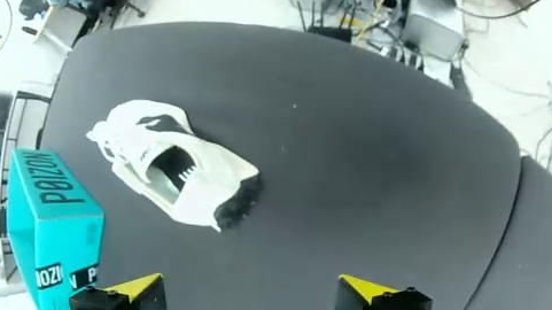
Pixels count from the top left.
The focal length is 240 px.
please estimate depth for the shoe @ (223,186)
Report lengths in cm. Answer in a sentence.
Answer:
The camera depth at the shoe @ (223,186) is 23.5 cm.
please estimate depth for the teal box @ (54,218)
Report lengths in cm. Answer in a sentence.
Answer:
The camera depth at the teal box @ (54,218) is 31.3 cm.
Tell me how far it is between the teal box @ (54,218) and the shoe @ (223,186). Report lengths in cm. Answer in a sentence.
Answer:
The actual distance between the teal box @ (54,218) and the shoe @ (223,186) is close to 32.9 cm.
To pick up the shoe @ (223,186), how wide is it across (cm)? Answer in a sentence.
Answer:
The width of the shoe @ (223,186) is 8.7 cm.
